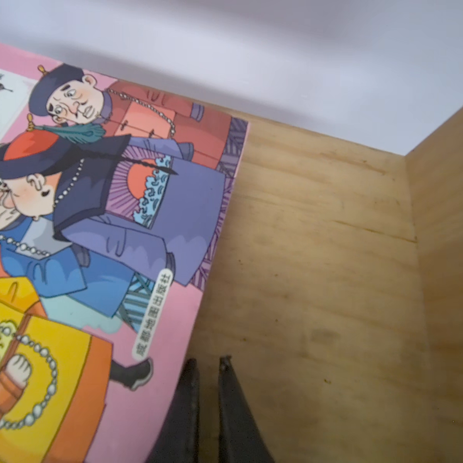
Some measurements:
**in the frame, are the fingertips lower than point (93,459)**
No.

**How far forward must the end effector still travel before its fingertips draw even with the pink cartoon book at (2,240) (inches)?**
0.7 inches.

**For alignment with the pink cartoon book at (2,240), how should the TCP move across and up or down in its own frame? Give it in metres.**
Left: 0.074 metres / up: 0.042 metres.

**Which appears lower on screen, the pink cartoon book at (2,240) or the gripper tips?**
The gripper tips.

